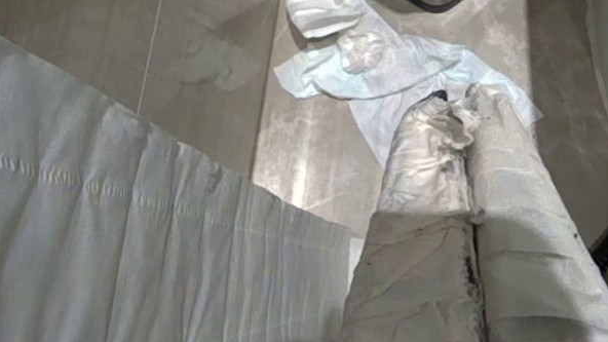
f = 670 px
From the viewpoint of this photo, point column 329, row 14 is 69.3 centimeters away.
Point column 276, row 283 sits 44.3 centimeters from the camera.
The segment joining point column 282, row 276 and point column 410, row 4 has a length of 38.6 centimeters.
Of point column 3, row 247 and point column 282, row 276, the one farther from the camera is point column 282, row 276.
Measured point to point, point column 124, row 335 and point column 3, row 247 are 7.8 centimeters apart.
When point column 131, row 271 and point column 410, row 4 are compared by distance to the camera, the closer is point column 131, row 271.
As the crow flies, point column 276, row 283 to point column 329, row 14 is 34.4 centimeters.
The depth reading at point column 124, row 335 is 23.4 centimeters.
